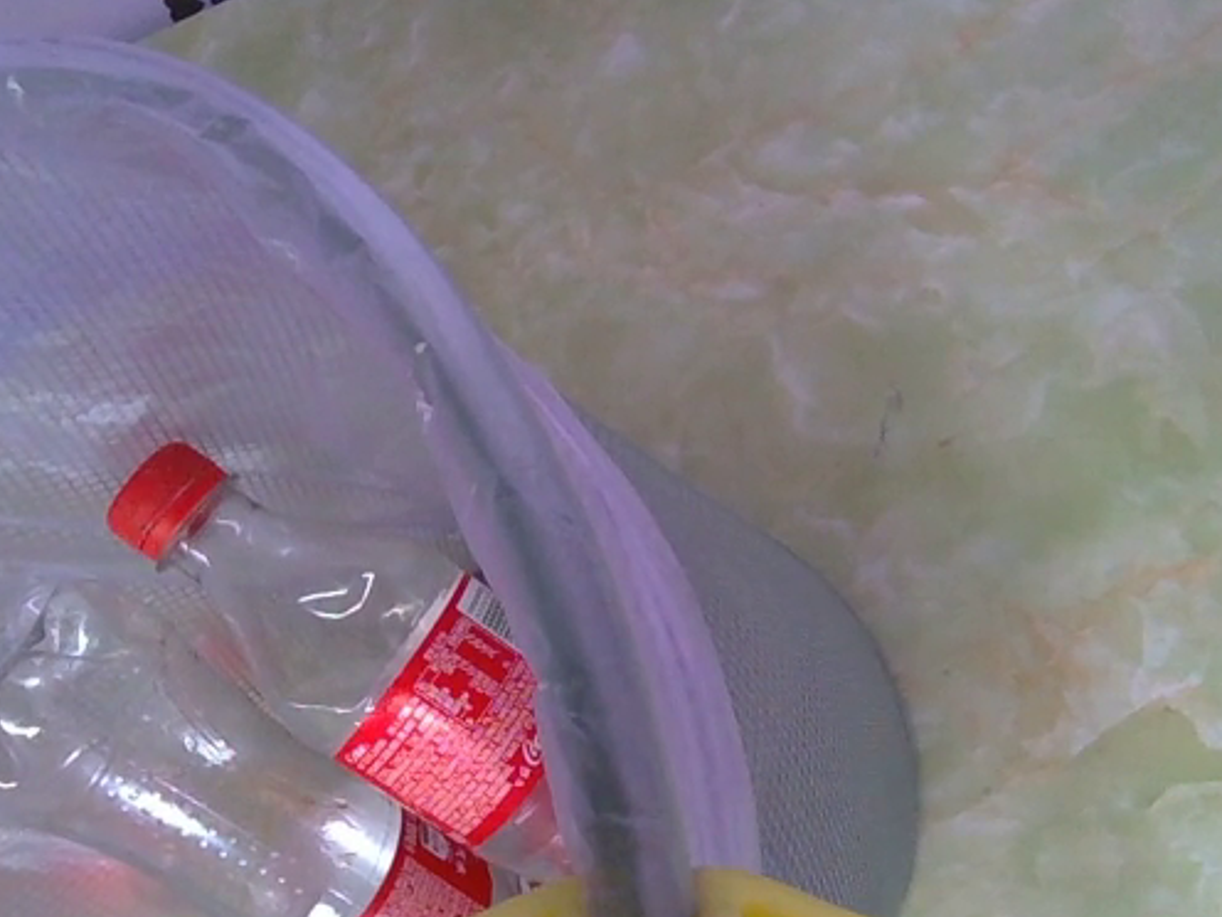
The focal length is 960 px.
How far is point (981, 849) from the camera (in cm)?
32.2
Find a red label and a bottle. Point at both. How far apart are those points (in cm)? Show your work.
Red label: pixel (447, 743), depth ≈ 24.3 cm
Bottle: pixel (380, 656), depth ≈ 26.5 cm
Offset across the image ≈ 3.0 cm
Depth offset = 26.5 − 24.3 = 2.2 cm
Total distance = √(offset across the image² + depth offset²) = √(3.0² + 2.2²) = 3.7 cm
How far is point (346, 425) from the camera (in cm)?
24.0
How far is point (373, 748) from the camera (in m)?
0.25
